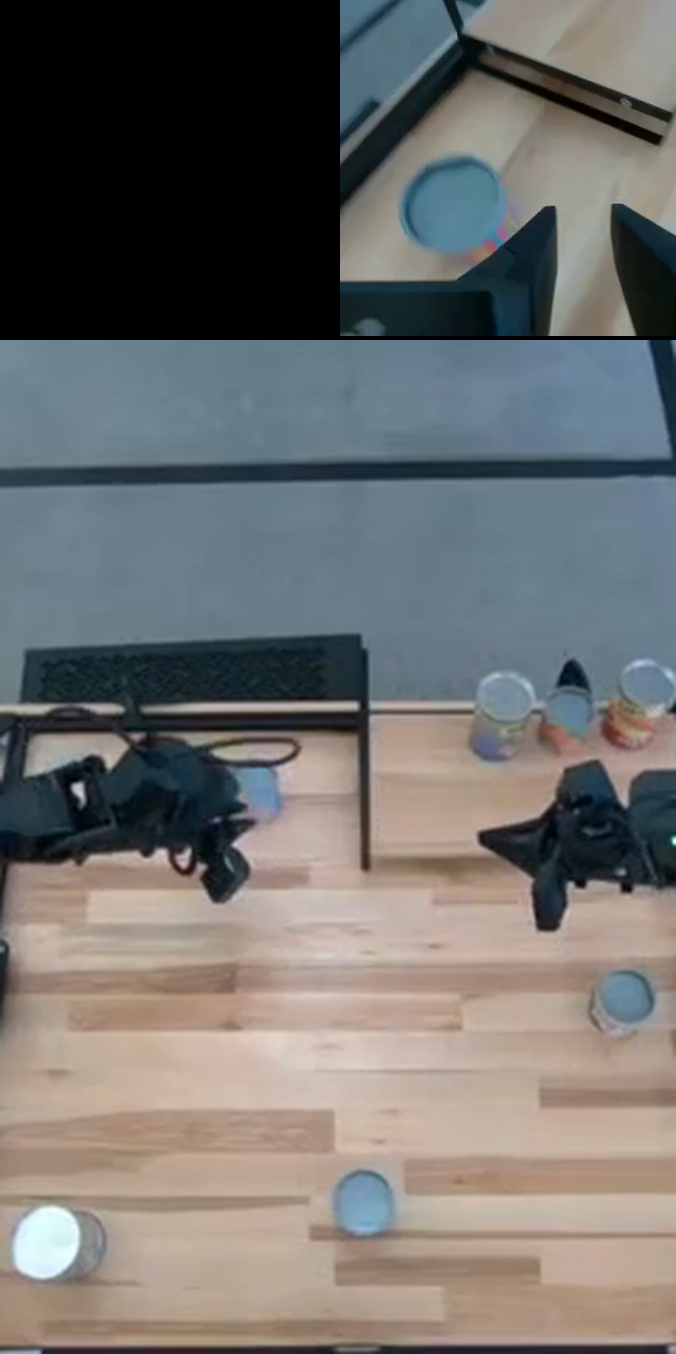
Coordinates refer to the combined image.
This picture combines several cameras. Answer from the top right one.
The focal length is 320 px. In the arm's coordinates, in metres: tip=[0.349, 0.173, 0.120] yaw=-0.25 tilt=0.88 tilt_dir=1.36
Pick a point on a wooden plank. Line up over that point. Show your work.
Wooden plank: pixel (609, 34)
Going straight down, the gripper lands at: (579, 284)
Gap right in the picture ~ 0.034 m
Gap up in the picture ~ 0.191 m
Picture right, in the arm's axes = (cos(yaw), sin(yaw)) = (cos(-0.25), sin(-0.25)) = (0.969, -0.247)
Picture up, in the arm's axes = (-sin(yaw), cos(yaw)) = (0.247, 0.969)
Move = gap right * picture right + gap up * picture up = 0.034 * (0.969, -0.247) + 0.191 * (0.247, 0.969) = (0.080, 0.177) m
Goal = tip + move = (0.349, 0.173) + (0.080, 0.177) = (0.429, 0.350) m
Length of the move = sqrt(0.080**2 + 0.177**2) = 0.194 m
Already lined up (within 0.02 m)? 0.194 >= 0.02, so no
